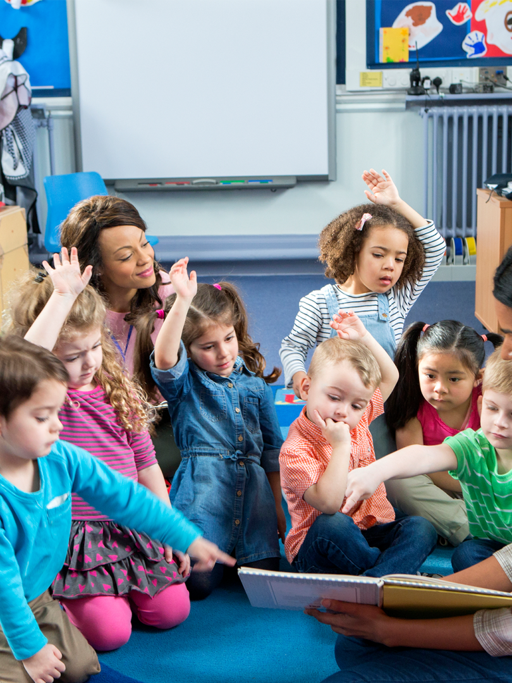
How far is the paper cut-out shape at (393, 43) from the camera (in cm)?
527.3
